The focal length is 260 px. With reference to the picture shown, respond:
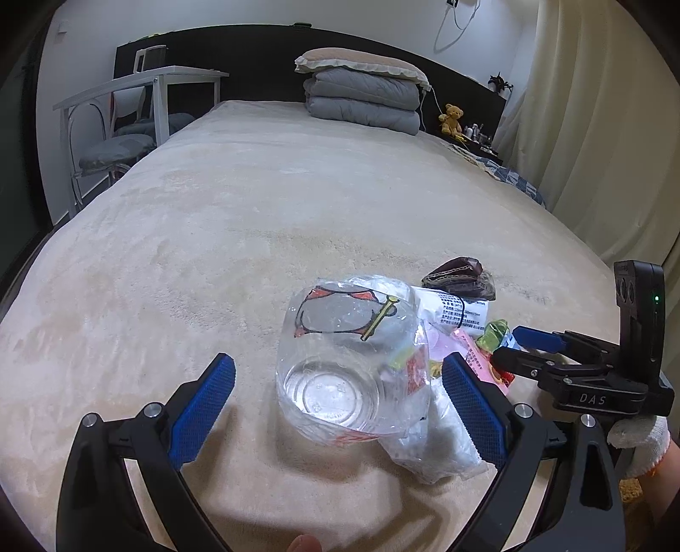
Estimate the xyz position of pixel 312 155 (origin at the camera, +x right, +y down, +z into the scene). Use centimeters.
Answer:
(-5.9, -26.5, 49.2)

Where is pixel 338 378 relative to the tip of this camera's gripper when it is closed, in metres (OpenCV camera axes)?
(-0.001, 0.004, -0.029)

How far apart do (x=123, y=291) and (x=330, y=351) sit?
178 mm

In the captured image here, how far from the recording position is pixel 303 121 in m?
0.887

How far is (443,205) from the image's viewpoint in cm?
41.7

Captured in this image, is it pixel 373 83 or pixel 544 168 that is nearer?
pixel 373 83

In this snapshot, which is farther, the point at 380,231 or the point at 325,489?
the point at 380,231

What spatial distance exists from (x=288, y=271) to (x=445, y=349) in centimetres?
13.4

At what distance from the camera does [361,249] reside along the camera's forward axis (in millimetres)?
258

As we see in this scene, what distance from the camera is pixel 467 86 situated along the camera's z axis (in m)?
1.444

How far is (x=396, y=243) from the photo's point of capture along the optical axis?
0.930 ft

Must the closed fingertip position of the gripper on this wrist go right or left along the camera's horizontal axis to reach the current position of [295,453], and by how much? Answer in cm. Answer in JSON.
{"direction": "left", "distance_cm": 2.5}

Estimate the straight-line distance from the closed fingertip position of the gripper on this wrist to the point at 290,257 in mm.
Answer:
119

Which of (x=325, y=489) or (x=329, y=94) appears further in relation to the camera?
(x=329, y=94)

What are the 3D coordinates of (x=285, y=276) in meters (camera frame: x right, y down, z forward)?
(-0.045, -0.006, 0.209)

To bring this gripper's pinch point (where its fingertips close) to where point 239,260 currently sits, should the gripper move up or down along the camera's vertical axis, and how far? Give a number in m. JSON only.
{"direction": "up", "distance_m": 0.054}

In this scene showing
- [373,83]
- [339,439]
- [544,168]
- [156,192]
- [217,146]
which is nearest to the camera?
[339,439]

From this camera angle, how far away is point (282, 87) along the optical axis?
131.2 cm

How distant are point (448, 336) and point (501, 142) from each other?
86.81 inches

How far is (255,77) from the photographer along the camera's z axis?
1.219 metres

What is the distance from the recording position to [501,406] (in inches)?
2.67

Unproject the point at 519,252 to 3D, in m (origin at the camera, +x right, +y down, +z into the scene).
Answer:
(0.299, -0.054, 0.365)

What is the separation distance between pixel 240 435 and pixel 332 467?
0.175 ft

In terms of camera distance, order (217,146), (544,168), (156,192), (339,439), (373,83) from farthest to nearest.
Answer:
(544,168), (373,83), (217,146), (156,192), (339,439)

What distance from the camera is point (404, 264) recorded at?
25.8cm

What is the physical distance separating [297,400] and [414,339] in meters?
0.058

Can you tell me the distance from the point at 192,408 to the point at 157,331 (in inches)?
4.41
